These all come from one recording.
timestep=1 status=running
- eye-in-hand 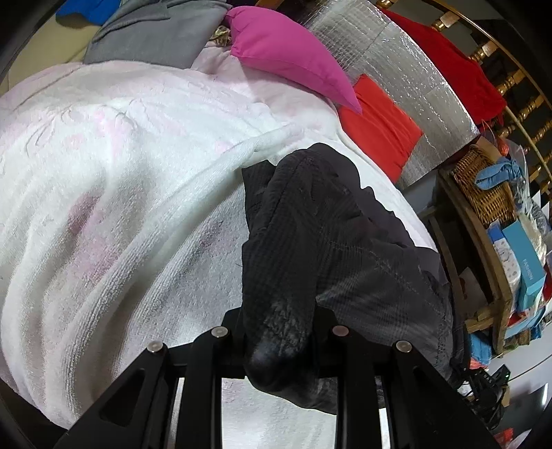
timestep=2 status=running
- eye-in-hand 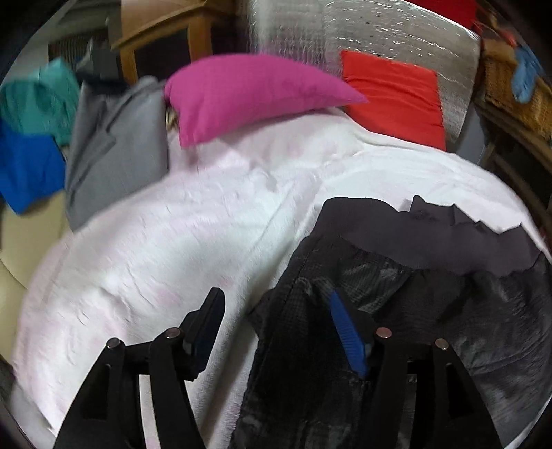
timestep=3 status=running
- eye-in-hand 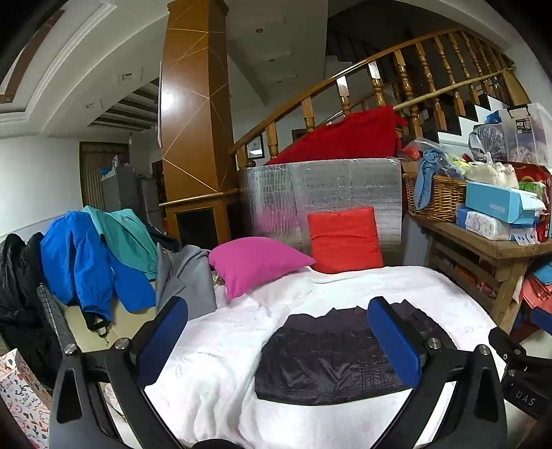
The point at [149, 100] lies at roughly 273.9 cm from the camera.
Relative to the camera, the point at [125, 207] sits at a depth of 339.8 cm.
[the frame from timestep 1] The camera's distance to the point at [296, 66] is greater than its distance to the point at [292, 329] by 26.5 cm.
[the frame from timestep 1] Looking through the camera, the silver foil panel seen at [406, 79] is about 62.4 cm away.
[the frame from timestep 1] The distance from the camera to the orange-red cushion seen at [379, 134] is 71.3 cm.
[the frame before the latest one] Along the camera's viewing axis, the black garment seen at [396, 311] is 12.7 cm out.
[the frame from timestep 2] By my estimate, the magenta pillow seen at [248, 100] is 30.3 cm from the camera.
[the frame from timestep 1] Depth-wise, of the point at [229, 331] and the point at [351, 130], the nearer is the point at [229, 331].
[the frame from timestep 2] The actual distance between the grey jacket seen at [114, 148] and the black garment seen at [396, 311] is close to 55.5 cm.
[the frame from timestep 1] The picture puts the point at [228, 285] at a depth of 15.3 cm.
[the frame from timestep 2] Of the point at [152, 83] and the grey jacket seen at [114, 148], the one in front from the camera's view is the grey jacket seen at [114, 148].
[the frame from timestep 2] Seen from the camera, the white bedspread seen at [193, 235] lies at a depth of 26.2 cm.
